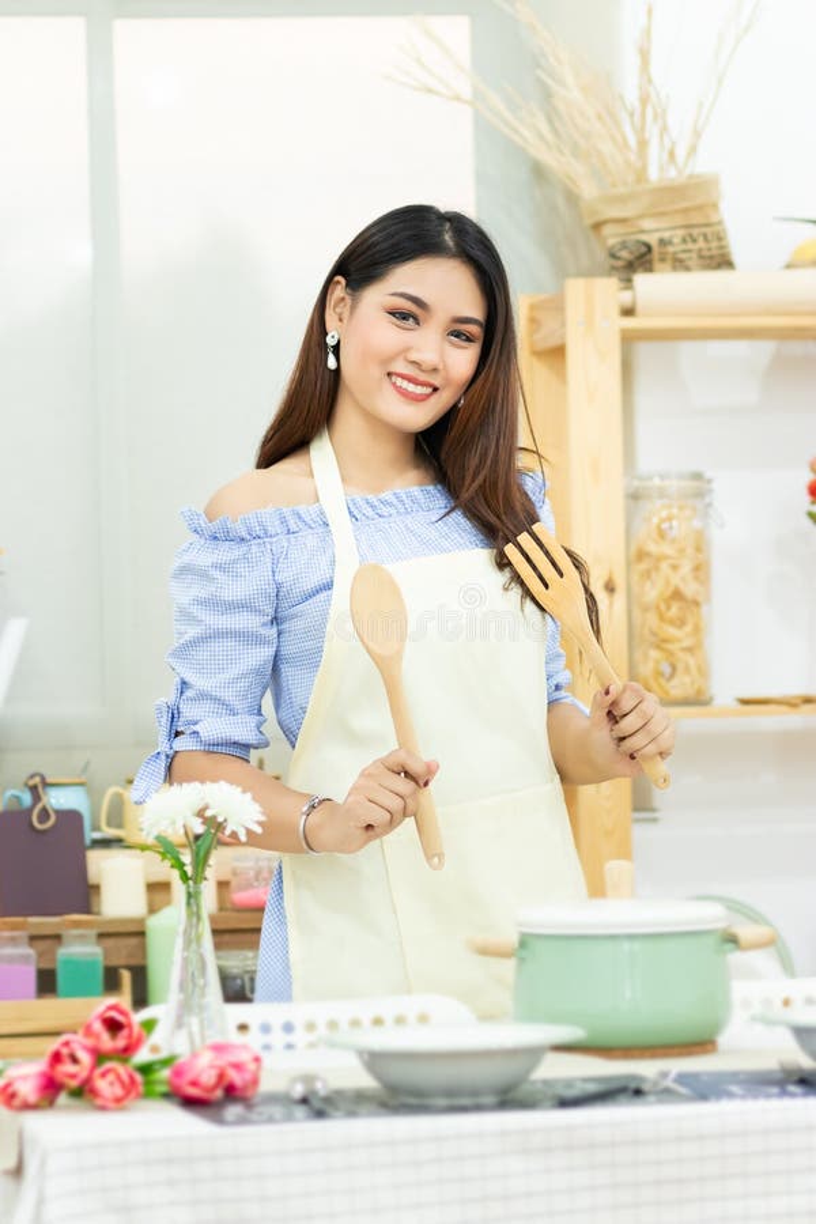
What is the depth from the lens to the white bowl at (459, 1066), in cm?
241.5
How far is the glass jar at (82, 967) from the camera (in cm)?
448.1
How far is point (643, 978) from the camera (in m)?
2.591
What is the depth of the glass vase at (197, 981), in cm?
265.1
